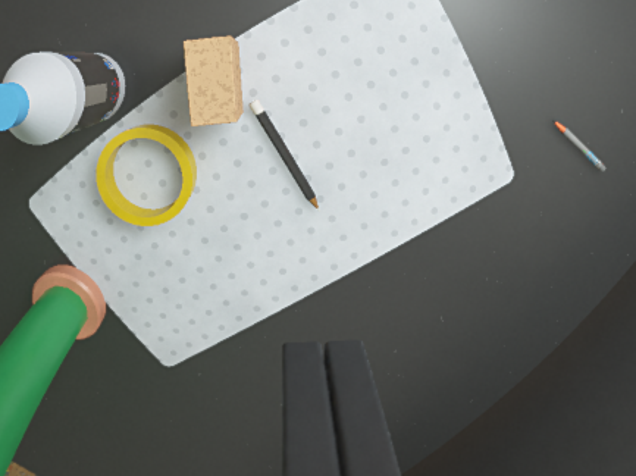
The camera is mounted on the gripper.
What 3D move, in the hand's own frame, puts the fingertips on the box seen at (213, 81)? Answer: To land the fingertips on the box seen at (213, 81), translate the gripper 6.1cm to the left, 8.4cm up and 20.5cm forward.
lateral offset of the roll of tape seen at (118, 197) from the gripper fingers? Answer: Measured sideways from the fingers, the position of the roll of tape is 17.1cm to the left.
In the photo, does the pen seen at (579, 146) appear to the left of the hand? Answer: Nope.
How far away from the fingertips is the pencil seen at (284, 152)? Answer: Straight-line range from the fingertips to the pencil seen at (284, 152): 27.8cm.
